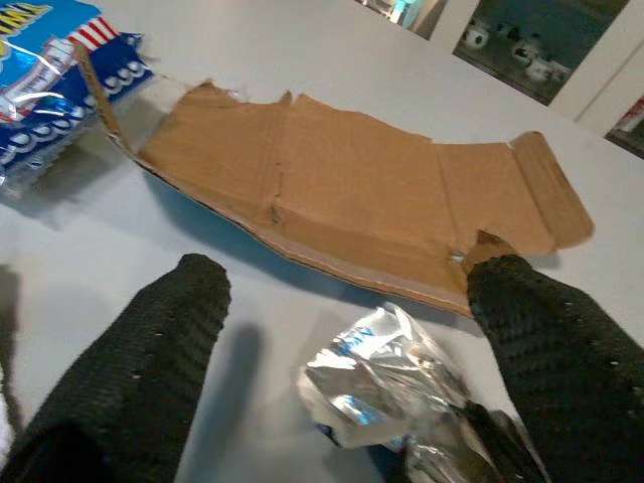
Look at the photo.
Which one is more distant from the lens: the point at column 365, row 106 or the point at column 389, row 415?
the point at column 365, row 106
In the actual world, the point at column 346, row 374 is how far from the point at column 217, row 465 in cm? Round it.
4 cm
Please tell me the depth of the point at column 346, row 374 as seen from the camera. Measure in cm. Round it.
12 cm
